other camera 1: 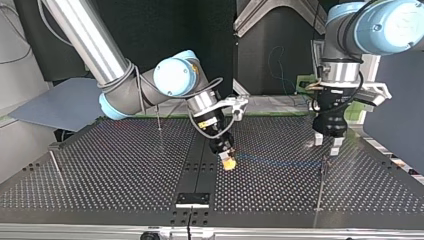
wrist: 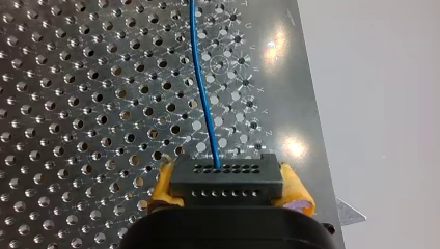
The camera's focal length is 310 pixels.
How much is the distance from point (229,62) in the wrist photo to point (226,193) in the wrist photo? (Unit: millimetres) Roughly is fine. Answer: Approx. 192 mm.
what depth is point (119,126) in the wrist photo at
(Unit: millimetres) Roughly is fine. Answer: Approx. 273 mm.
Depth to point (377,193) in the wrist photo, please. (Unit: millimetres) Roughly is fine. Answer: Approx. 308 mm.
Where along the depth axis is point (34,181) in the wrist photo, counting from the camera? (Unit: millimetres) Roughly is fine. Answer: Approx. 266 mm.
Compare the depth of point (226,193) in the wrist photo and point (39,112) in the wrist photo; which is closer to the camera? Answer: Point (226,193) in the wrist photo.
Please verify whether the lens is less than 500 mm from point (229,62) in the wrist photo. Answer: Yes.
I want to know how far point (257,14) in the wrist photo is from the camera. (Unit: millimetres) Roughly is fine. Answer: Approx. 286 mm.
